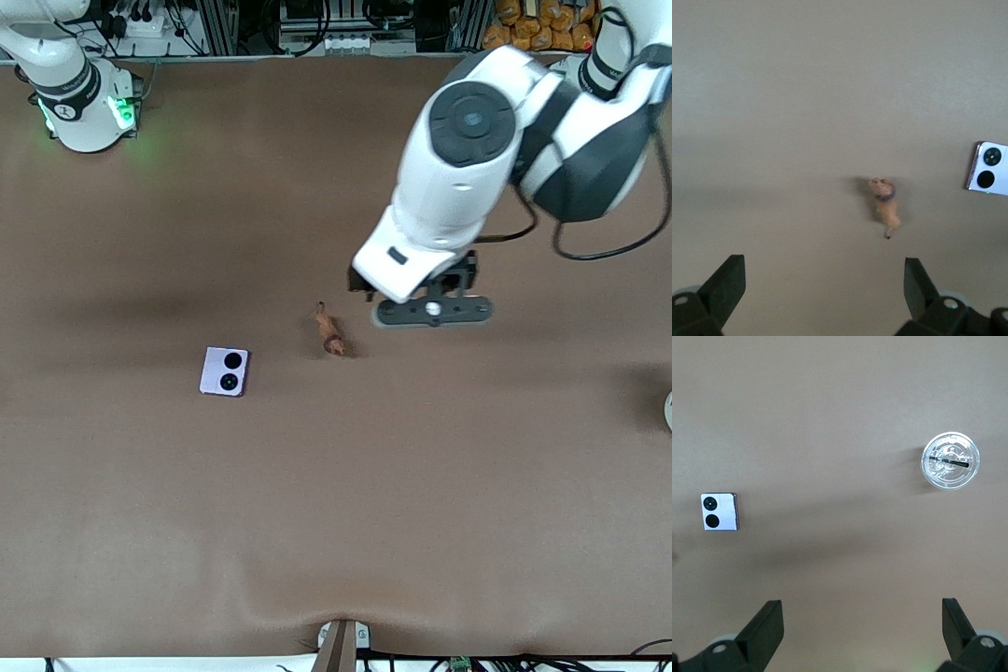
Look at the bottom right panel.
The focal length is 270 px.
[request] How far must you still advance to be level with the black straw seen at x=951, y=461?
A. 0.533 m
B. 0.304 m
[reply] B.
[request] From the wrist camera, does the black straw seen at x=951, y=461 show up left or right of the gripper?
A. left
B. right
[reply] B.
